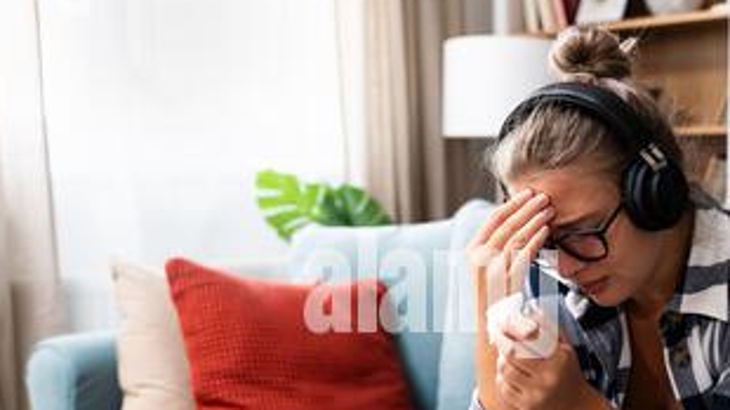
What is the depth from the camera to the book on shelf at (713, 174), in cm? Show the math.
Opposite edges: (722, 153), (722, 202)
Physical span parallel to the image plane ≈ 11.4 cm
Apparent span = 202 − 153 = 49 px
Focal length ≈ 1090 px
Distance from the camera = focal length × physical span / apparent span = 1090 × 11.4 / 49 = 253.6 cm
